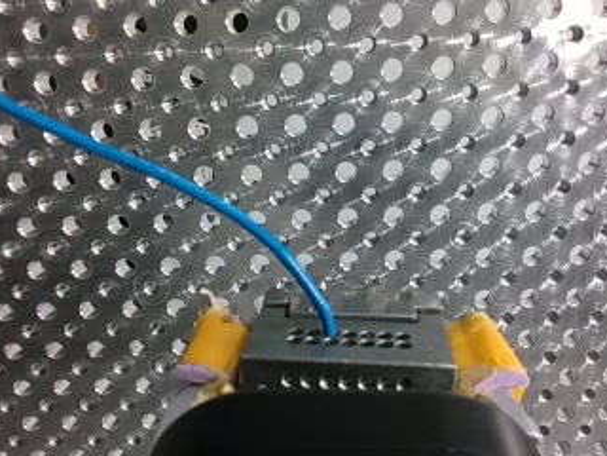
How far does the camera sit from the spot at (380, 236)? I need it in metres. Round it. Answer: Around 0.24 metres.
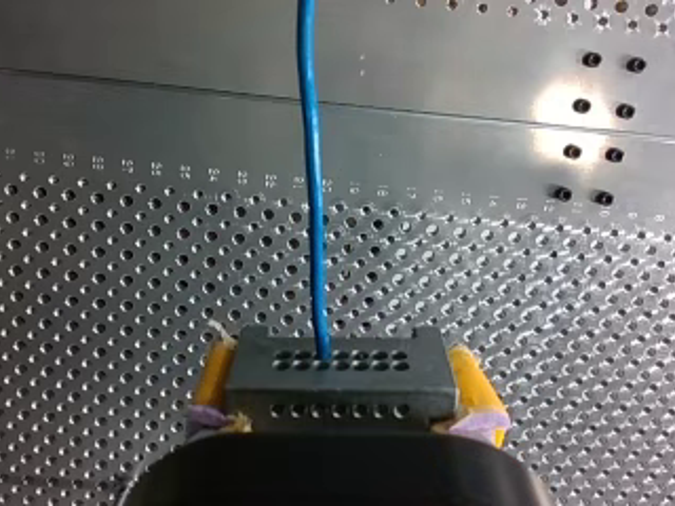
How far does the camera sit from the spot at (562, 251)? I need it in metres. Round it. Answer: Around 0.47 metres.
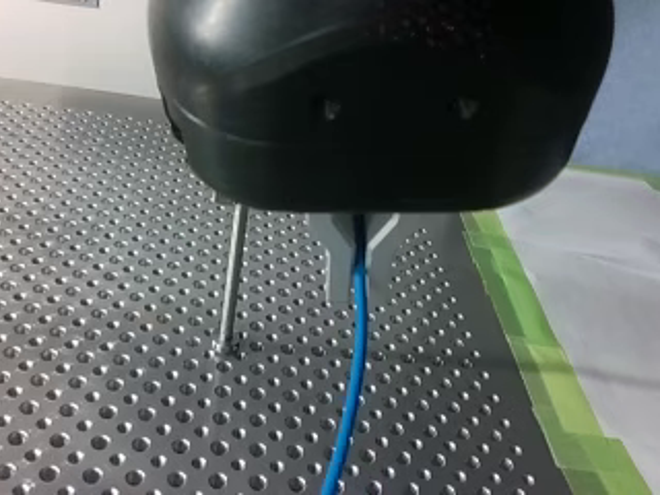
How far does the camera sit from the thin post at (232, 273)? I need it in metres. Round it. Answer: Around 0.36 metres.
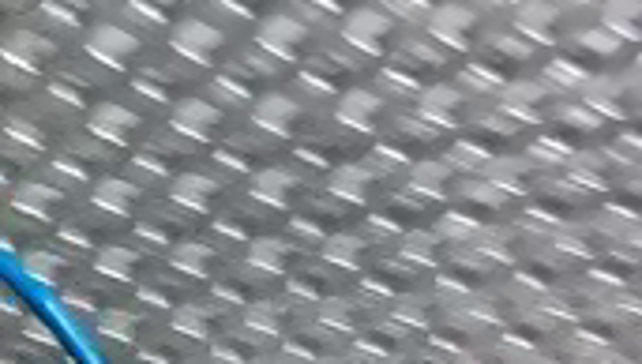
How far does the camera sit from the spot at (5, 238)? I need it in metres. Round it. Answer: Around 0.27 metres.
